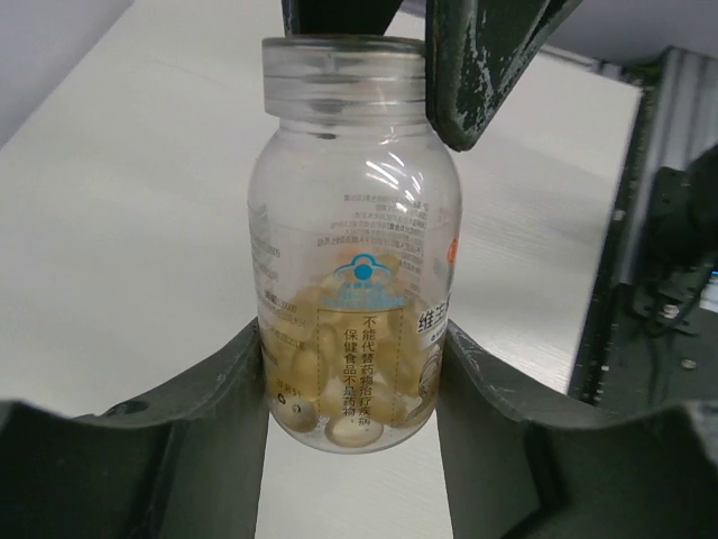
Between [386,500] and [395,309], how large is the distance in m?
0.355

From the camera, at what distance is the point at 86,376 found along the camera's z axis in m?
0.428

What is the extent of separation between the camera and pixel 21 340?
1.444 feet

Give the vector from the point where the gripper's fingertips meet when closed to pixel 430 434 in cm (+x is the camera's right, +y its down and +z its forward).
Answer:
(6.6, 13.5, 26.5)

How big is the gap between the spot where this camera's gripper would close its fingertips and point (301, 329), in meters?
0.050

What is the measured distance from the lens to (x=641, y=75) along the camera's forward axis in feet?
1.999

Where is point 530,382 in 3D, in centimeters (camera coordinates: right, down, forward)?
(3.4, 2.2, 9.0)

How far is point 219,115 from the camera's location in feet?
1.808

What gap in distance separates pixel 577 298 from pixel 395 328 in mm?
432

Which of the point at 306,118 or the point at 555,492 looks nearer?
the point at 555,492

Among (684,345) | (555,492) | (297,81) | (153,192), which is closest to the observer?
(555,492)

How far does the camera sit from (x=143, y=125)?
0.543m

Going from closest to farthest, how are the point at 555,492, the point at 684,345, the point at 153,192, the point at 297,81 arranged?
the point at 555,492
the point at 297,81
the point at 684,345
the point at 153,192

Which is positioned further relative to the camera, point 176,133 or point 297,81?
point 176,133

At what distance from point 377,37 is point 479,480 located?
8.4cm

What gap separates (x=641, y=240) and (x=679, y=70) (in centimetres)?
28.3

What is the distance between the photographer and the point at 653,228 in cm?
48.4

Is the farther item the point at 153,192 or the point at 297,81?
the point at 153,192

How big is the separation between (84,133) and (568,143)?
1.973 ft

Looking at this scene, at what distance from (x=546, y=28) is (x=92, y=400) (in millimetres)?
478

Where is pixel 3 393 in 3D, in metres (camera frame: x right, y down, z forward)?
(-0.347, 0.117, 0.420)

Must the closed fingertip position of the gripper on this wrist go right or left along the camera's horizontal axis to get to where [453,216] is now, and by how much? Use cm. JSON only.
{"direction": "right", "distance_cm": 2.3}

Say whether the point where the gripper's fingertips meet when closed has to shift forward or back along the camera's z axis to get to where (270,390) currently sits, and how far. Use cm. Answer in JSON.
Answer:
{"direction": "back", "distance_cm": 2.9}

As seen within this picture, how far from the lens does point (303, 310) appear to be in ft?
0.325

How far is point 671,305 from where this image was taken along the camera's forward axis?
17.71 inches

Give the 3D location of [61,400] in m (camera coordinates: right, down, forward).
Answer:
(-0.292, 0.123, 0.420)

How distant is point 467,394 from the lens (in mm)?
92
